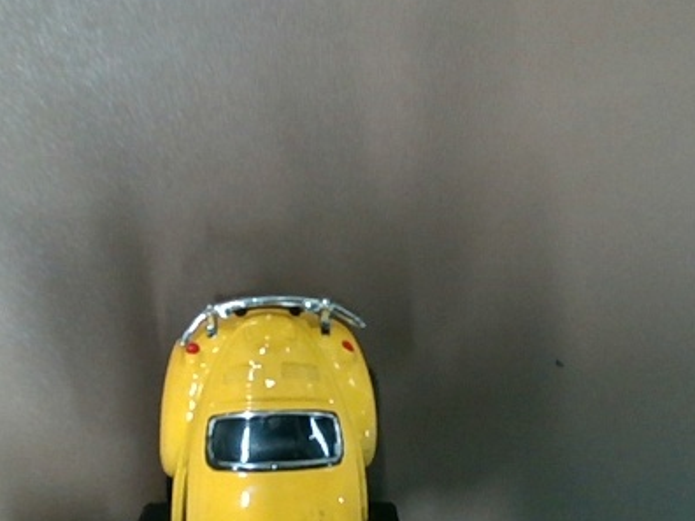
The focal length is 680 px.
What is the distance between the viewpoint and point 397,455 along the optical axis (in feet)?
0.564

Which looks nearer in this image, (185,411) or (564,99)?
(185,411)

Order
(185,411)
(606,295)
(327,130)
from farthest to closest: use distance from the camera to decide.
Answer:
(606,295)
(327,130)
(185,411)

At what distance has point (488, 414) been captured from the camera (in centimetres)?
17.6

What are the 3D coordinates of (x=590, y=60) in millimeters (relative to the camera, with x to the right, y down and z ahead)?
(59, -49, 171)

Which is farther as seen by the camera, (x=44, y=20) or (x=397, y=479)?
(x=397, y=479)

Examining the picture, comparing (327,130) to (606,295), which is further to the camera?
(606,295)

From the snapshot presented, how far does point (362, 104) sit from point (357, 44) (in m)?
0.013

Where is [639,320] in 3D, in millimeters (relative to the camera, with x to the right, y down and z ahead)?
(77, 16, 183)

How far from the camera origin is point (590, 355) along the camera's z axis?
181mm

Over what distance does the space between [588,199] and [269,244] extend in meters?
0.082

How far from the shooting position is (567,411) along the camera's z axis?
0.181 m

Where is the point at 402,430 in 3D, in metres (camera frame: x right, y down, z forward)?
(0.014, 0.043, 0.171)

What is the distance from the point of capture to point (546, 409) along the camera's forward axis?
0.180 metres

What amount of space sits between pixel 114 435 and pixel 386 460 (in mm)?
67

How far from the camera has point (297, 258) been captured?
16.0 cm

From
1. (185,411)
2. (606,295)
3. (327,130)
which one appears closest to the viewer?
(185,411)

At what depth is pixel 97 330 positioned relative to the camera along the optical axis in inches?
5.95

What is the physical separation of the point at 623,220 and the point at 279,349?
0.099m

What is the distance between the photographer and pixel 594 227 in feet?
0.579

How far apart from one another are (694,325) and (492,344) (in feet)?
0.191

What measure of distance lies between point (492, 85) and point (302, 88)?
4.6 cm

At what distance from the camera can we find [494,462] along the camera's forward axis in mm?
178
